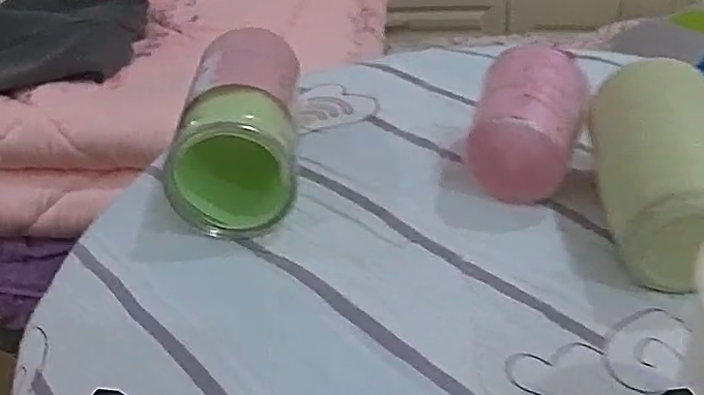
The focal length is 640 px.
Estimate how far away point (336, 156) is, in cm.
38.6
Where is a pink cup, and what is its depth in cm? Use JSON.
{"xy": [532, 102], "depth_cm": 32.1}
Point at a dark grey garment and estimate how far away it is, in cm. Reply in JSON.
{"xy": [42, 32], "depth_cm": 91.1}
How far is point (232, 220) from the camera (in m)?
0.326
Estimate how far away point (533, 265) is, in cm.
30.5
